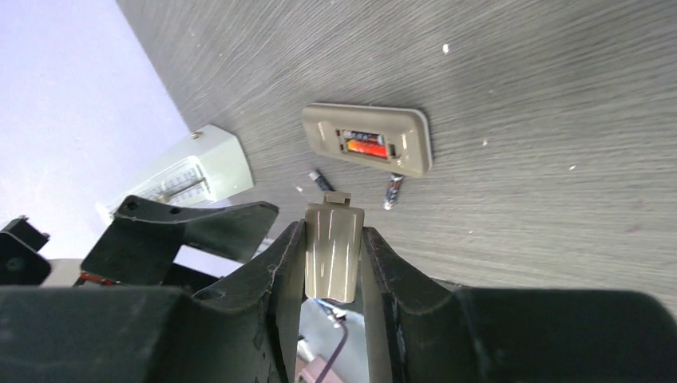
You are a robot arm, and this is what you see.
Input: Depth of point column 45, row 52 from the viewer?
a. 89.5cm
b. 137.2cm
c. 210.4cm
d. 58.4cm
Output: d.
Input: How much distance separates the camera from point column 235, row 220?
a. 45.1cm
b. 22.6cm
Output: b.
Input: In this photo, does point column 288, row 66 lie less than 20cm from the point the shot was taken from?
a. No
b. Yes
Output: a.
Input: I want to know how far point column 188, row 97 is from the camera.
a. 57.7cm
b. 28.4cm
c. 40.5cm
Output: a.
